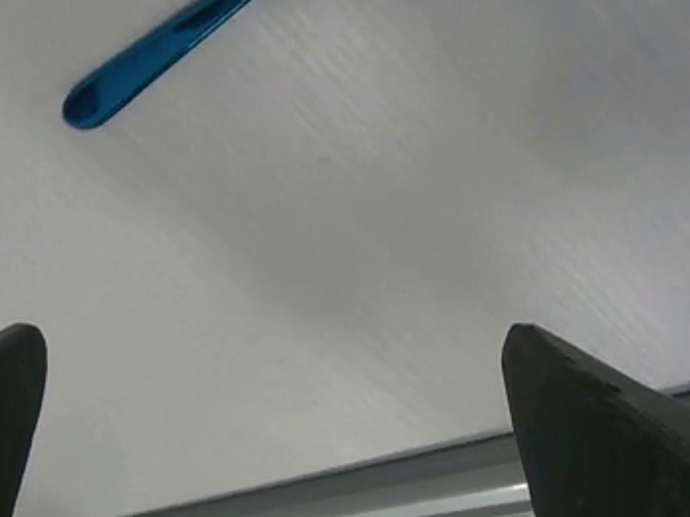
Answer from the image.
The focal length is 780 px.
Q: So how far away from us is the spot at (270, 201) in this picture?
a. 417 mm
b. 201 mm
c. 47 mm
d. 97 mm
A: b.
Q: So how far away from us is the spot at (468, 468) in this picture?
a. 285 mm
b. 139 mm
A: a.
Q: So how far away from us is the spot at (250, 391) in this picture?
a. 133 mm
b. 1165 mm
c. 274 mm
d. 565 mm
A: c.
Q: So how far away from us is the spot at (68, 480) in this picture?
a. 385 mm
b. 184 mm
A: a.
Q: So how far away from us is the spot at (254, 234) in this picture?
a. 65 mm
b. 36 mm
c. 212 mm
d. 117 mm
A: c.
Q: So how far away from us is the spot at (506, 304) in this picture?
a. 130 mm
b. 81 mm
c. 208 mm
A: c.
Q: distance camera the spot at (215, 201)
a. 1886 mm
b. 206 mm
c. 902 mm
d. 432 mm
A: b.
